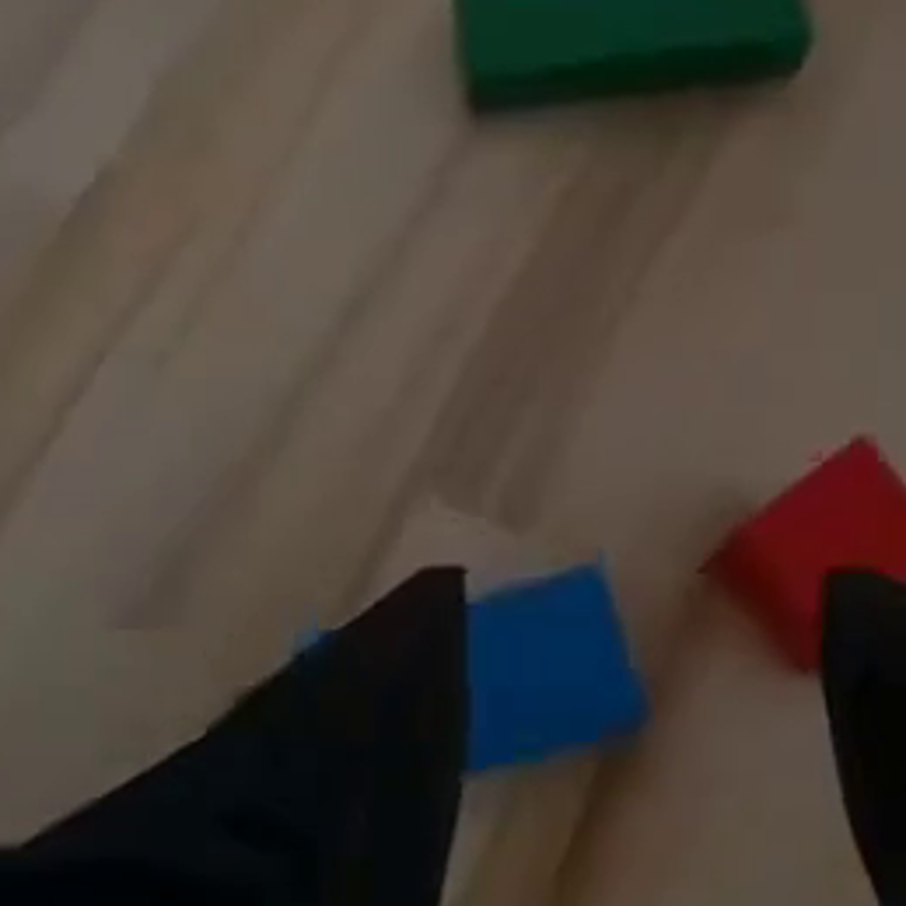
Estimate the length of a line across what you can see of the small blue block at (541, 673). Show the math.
Actual size ≈ 3.1 cm
Endpoints: (519, 584), (561, 753)
Apparent size = √((561 − 519)² + (753 − 584)²) = 174 px
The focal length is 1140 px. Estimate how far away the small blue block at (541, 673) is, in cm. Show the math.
Distance = focal length × actual size / apparent size = 1140 × 3.1 / 174 = 20.3 cm
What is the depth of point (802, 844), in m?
0.208
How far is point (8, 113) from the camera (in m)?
0.247
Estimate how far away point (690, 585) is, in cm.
22.1
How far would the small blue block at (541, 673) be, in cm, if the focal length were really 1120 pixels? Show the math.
Distance = focal length × actual size / apparent size = 1120 × 3.1 / 174 = 20.0 cm
